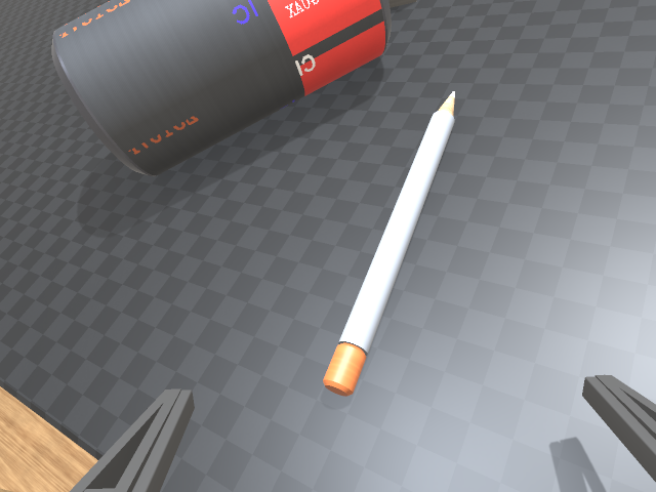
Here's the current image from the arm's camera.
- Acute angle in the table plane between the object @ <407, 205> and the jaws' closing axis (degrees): 65
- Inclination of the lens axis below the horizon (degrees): 48
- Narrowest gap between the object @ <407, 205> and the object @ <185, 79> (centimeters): 3.7
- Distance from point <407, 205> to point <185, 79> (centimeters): 9.3
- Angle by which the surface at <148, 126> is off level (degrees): 88
